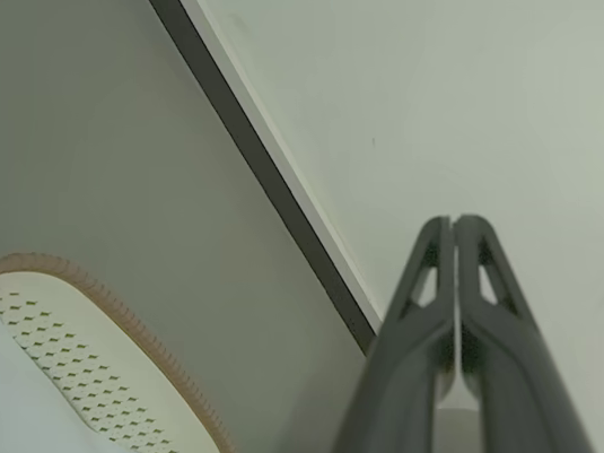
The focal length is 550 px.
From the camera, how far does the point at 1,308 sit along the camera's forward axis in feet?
1.49

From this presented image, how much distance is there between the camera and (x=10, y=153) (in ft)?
1.89

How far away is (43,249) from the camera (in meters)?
0.58

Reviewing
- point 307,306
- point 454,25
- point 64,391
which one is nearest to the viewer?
point 64,391

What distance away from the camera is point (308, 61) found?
28.45 inches

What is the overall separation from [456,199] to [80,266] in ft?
1.51

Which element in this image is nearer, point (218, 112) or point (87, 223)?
point (87, 223)

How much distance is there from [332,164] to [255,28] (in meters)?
0.21

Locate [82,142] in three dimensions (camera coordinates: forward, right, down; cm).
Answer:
(63.8, -22.2, -8.9)

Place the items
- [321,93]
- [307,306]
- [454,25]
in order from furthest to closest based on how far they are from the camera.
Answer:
[307,306]
[321,93]
[454,25]

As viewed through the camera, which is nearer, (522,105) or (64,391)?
(64,391)

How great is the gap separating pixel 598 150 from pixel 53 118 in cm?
62.2

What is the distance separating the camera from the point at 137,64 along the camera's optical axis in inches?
28.21

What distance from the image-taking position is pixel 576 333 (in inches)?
32.25

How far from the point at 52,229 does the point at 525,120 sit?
534 millimetres

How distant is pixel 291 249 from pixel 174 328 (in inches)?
10.12

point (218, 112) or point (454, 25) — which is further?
point (218, 112)

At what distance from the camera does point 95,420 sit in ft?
1.73

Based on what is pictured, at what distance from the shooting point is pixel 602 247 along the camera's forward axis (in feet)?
2.35

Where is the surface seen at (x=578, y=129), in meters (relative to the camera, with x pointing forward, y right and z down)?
(0.636, 0.347, -0.122)

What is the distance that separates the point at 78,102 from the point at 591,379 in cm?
84.3

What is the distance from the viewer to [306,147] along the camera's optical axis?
2.624ft

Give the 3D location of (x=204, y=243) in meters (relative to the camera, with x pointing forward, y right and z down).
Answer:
(0.752, -0.117, 0.020)
